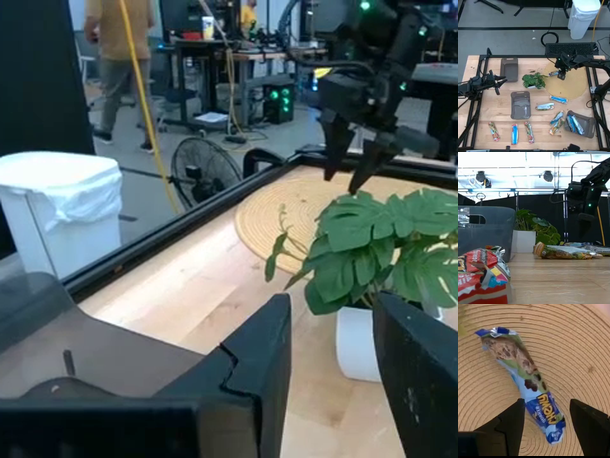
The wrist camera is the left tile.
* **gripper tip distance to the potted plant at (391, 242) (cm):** 13.0
